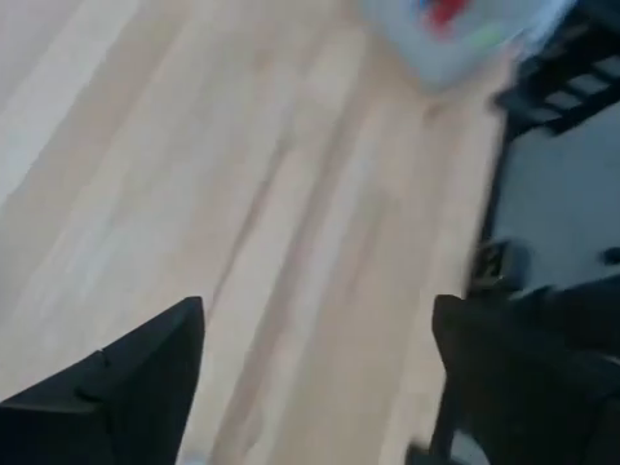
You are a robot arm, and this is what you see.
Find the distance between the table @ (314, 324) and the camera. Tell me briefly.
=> The table @ (314, 324) lies at roughly 375 millimetres from the camera.
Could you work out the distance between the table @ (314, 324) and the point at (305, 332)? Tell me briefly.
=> distance from the table @ (314, 324) to the point at (305, 332) is roughly 11 millimetres
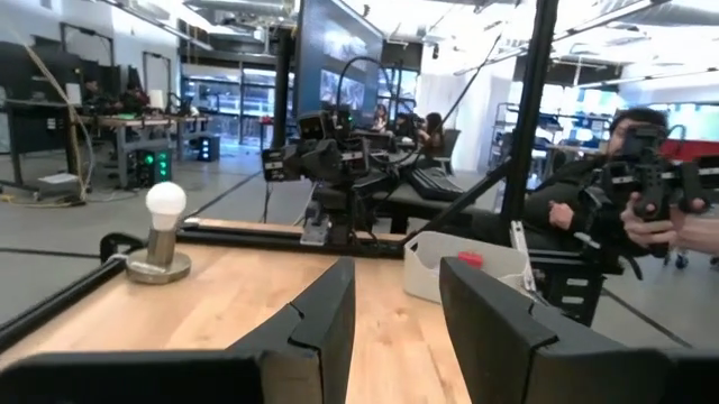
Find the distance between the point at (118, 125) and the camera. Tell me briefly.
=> The point at (118, 125) lies at roughly 4339 millimetres from the camera.
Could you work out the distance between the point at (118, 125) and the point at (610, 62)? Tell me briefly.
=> distance from the point at (118, 125) to the point at (610, 62) is roughly 6344 millimetres
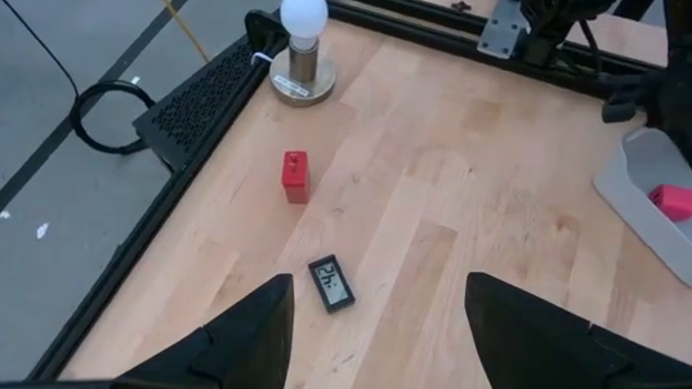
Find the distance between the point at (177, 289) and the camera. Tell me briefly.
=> The point at (177, 289) lies at roughly 488 millimetres from the camera.
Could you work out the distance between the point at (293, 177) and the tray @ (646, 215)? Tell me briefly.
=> distance from the point at (293, 177) to the tray @ (646, 215) is roughly 416 millimetres
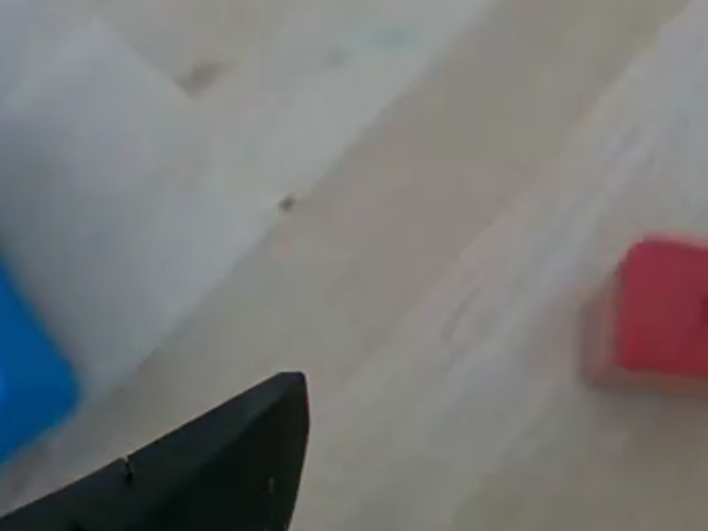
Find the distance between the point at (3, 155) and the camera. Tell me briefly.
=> The point at (3, 155) lies at roughly 223 millimetres from the camera.
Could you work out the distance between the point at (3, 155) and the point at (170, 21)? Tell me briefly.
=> distance from the point at (3, 155) to the point at (170, 21) is roughly 65 millimetres
